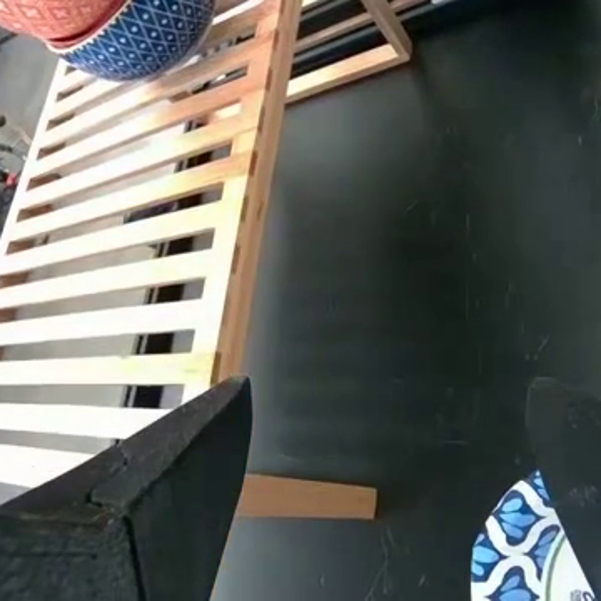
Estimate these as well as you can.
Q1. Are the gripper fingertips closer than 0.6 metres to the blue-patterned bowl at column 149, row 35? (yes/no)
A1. yes

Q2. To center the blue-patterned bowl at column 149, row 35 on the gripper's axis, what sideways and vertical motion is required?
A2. 0.117 metres to the left / 0.094 metres up

